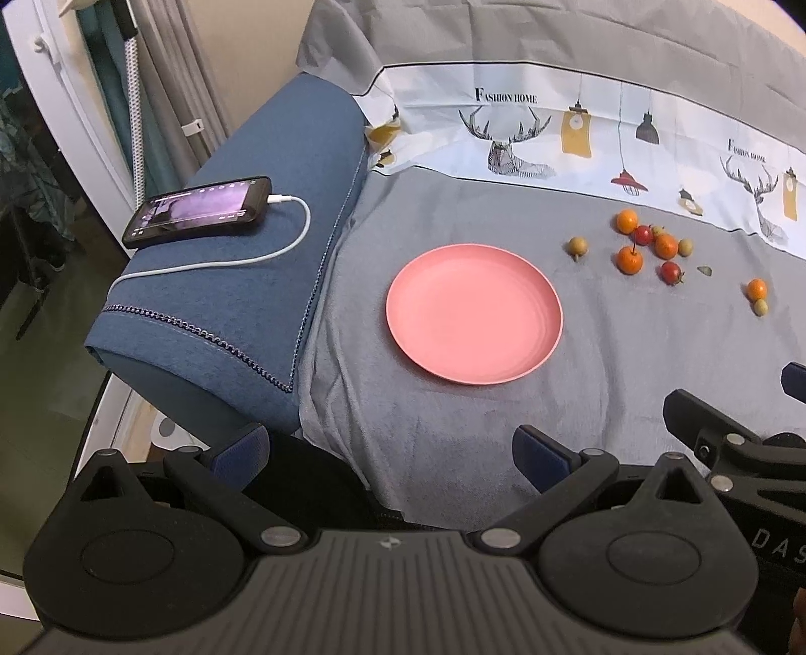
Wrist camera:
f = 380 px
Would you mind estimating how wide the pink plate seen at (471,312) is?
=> It's about 20.0 centimetres across.
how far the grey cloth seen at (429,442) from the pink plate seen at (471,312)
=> The distance is about 16.0 centimetres.
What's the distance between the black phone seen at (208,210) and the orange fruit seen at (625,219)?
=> My estimate is 56.7 centimetres.
